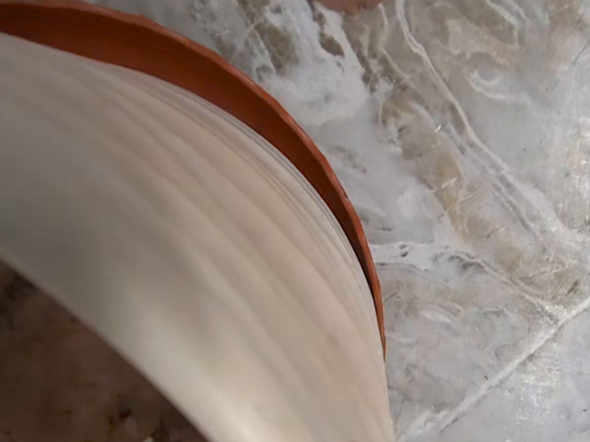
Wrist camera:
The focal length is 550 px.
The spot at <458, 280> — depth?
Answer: Looks like 22.3 centimetres.
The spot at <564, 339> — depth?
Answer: Looks like 22.1 centimetres.
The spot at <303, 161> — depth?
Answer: Looks like 20.3 centimetres.
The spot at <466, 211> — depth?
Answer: Looks like 21.9 centimetres.
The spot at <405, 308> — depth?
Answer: Looks like 22.8 centimetres.
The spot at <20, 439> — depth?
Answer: Looks like 12.7 centimetres.
